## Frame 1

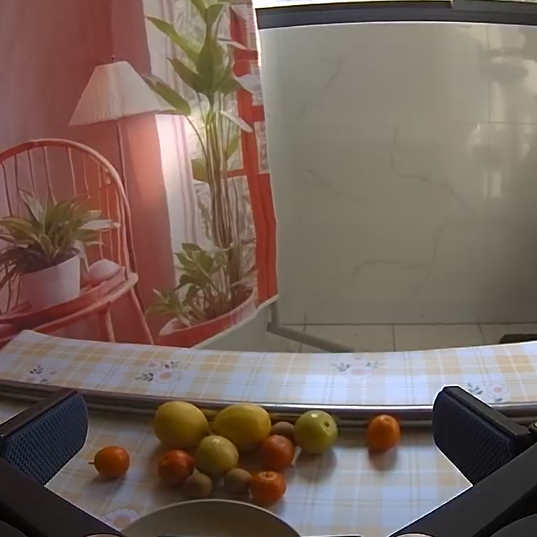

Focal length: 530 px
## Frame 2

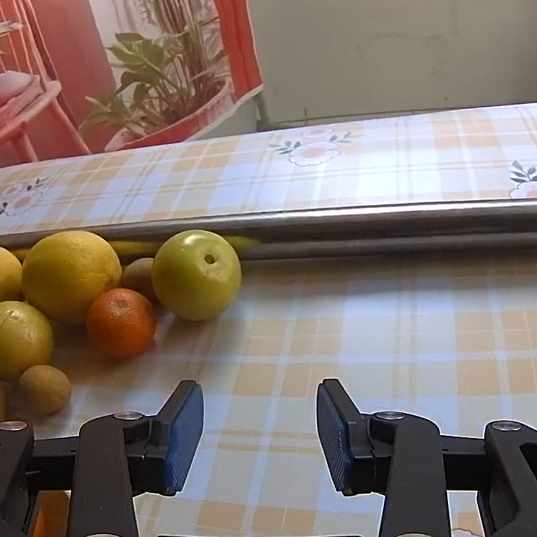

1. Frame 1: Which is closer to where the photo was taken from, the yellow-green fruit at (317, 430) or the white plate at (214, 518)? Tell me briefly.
Should be the white plate.
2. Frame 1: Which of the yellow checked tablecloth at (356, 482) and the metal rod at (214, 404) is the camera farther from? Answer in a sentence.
The more distant is the metal rod.
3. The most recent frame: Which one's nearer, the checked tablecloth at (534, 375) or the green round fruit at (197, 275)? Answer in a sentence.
The checked tablecloth is closer.
